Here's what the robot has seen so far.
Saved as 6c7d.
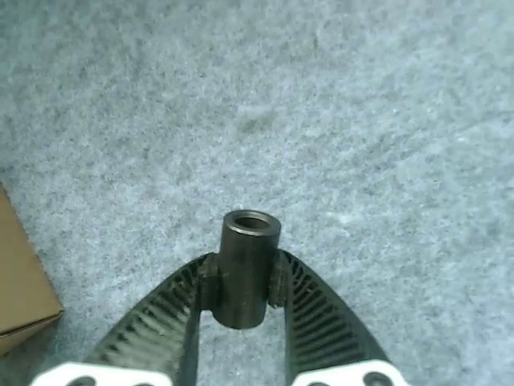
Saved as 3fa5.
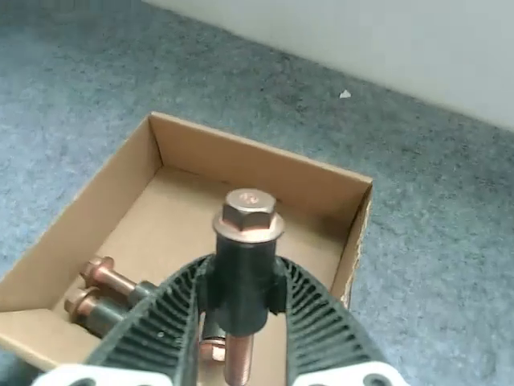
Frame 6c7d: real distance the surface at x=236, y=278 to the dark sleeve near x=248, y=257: 0.008 meters
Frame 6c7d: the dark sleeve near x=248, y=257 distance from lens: 0.109 meters
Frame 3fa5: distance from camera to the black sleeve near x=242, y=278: 0.107 meters
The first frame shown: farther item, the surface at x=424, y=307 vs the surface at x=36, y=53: the surface at x=36, y=53
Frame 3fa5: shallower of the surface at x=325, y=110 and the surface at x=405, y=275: the surface at x=405, y=275
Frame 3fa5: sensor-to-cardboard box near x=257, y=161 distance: 0.237 meters
